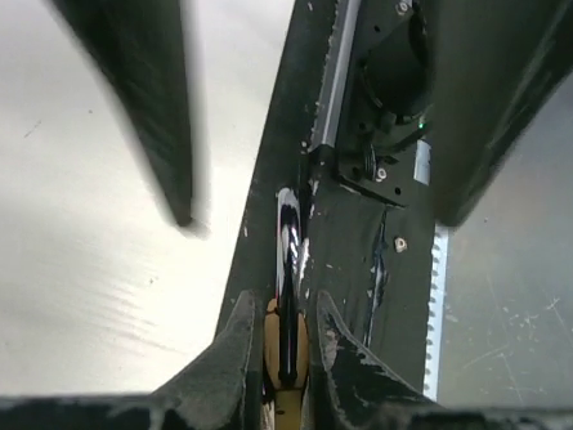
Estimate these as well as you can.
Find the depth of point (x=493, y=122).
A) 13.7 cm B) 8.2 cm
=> B) 8.2 cm
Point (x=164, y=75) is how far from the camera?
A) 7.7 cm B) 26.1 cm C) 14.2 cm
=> A) 7.7 cm
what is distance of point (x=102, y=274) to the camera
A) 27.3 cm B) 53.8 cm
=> A) 27.3 cm
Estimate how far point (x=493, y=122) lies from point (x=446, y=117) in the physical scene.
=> 1.5 cm
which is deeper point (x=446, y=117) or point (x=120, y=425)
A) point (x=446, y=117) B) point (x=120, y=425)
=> A) point (x=446, y=117)
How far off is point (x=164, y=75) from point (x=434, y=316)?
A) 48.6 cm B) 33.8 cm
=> B) 33.8 cm
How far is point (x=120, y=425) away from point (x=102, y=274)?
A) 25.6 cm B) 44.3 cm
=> A) 25.6 cm
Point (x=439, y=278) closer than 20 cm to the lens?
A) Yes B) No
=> B) No
